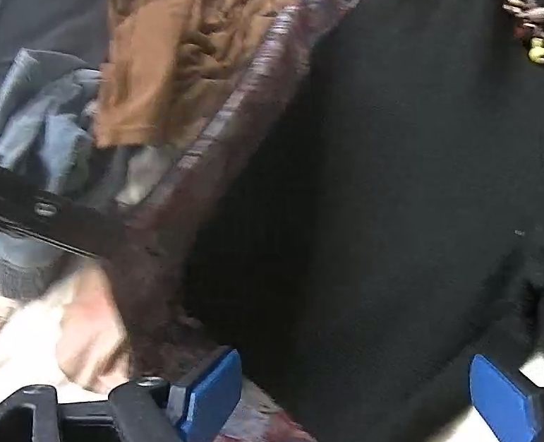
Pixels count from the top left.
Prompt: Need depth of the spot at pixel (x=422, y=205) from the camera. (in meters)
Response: 0.31 meters

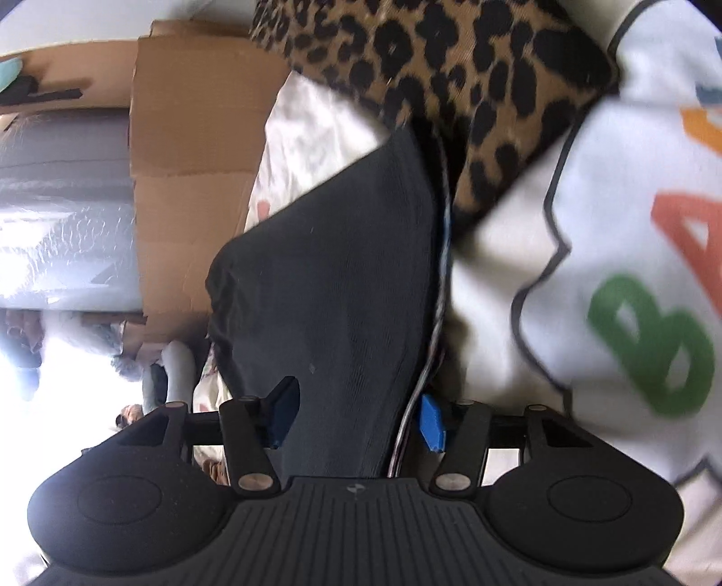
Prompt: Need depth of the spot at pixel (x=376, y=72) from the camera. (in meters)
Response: 0.13 meters

